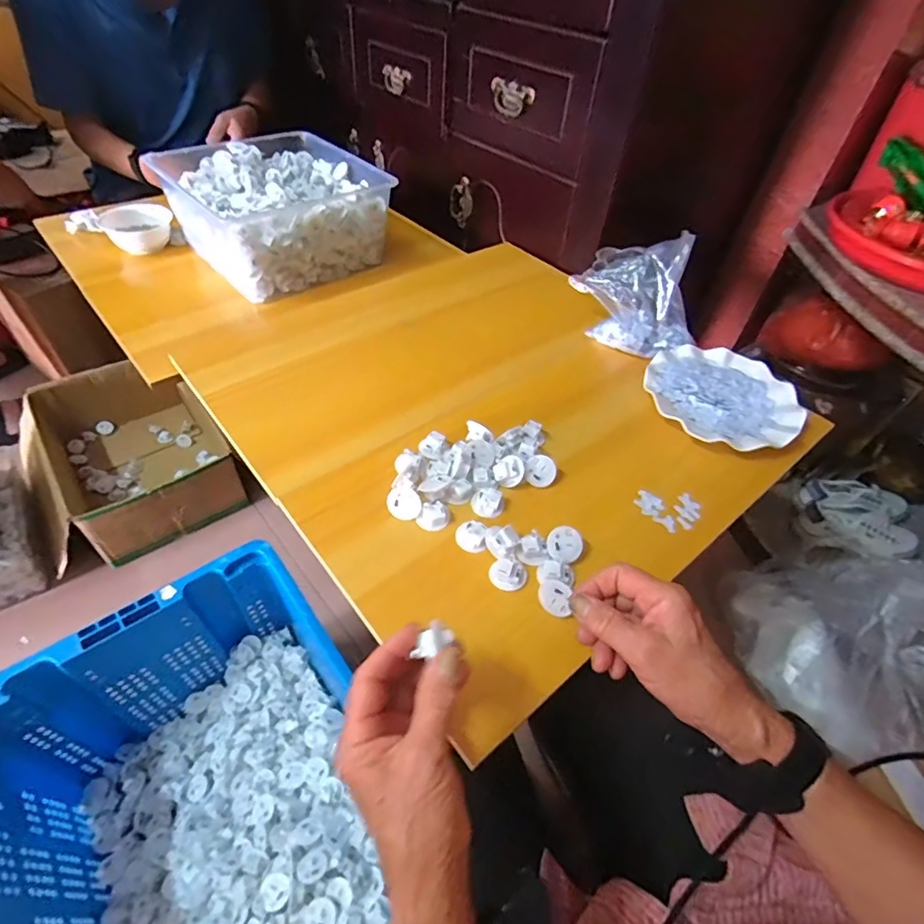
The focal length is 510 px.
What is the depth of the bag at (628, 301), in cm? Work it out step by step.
Opposite edges: (639, 246), (639, 357)
Actual size ≈ 14.9 cm
Apparent size = 357 - 246 = 111 px
Distance from the camera = focal length · actual size / apparent size = 510 · 14.9 / 111 = 68.5 cm
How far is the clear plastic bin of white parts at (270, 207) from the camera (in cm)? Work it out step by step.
Opposite edges: (159, 181), (397, 181)
Actual size ≈ 41.2 cm
Apparent size = 397 - 159 = 238 px
Distance from the camera = focal length · actual size / apparent size = 510 · 41.2 / 238 = 88.3 cm
